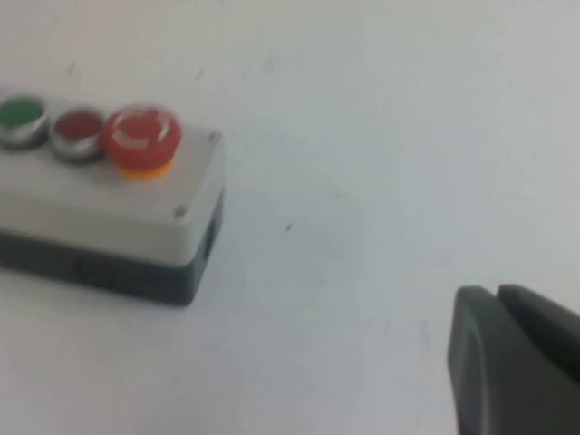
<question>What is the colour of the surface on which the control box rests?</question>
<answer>The surface is white or very light grey.</answer>
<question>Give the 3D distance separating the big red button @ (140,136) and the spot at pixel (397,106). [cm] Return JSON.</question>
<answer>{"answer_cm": 26.5}</answer>
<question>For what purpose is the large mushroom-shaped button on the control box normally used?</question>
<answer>It is normally used to stop a machine quickly in an emergency.</answer>
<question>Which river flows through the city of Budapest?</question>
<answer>The Danube</answer>
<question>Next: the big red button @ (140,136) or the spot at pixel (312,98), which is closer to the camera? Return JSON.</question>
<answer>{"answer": "big red button @ (140,136)"}</answer>
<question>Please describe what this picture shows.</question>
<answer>The picture shows a grey control box with a green button, a dark red button and a larger red mushroom-shaped button on a pale surface, with part of a dark gripper visible at the lower right.</answer>
